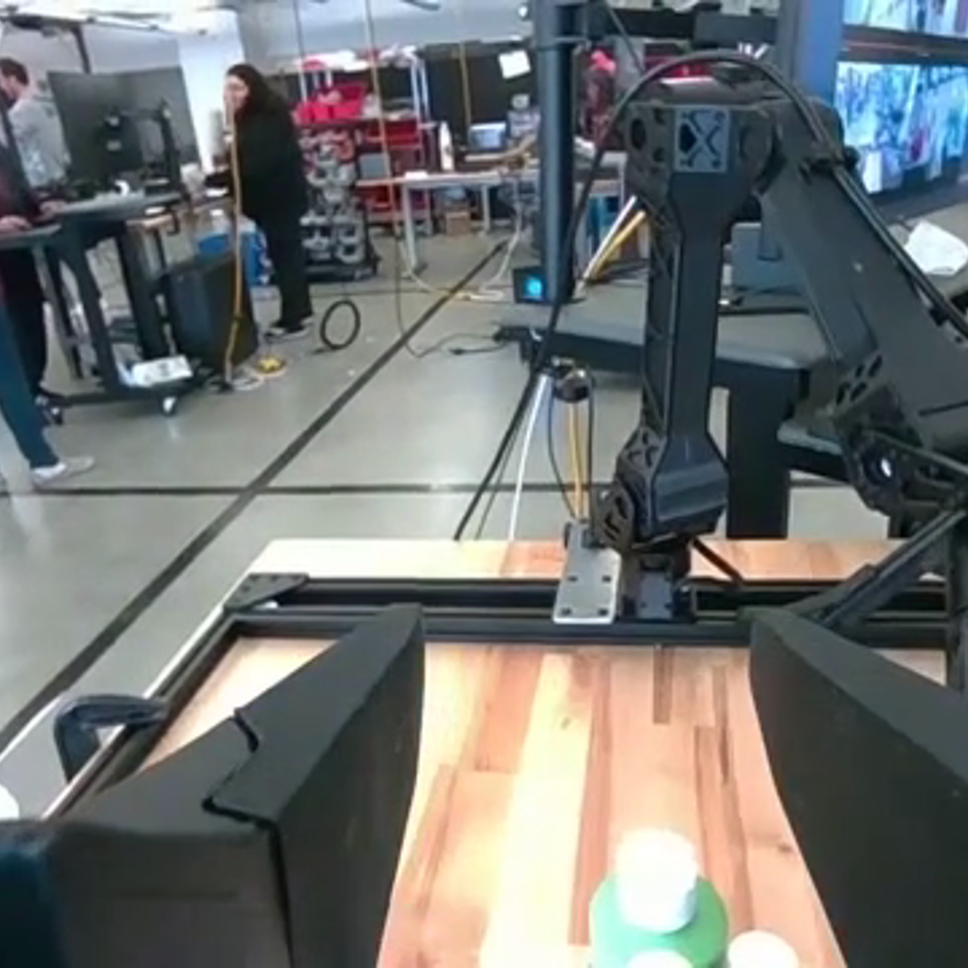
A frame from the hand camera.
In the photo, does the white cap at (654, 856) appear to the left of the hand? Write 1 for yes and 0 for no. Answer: 0
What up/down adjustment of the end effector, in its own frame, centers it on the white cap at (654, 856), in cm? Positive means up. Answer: -16.5
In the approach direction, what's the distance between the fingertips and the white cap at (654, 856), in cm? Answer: 14.3
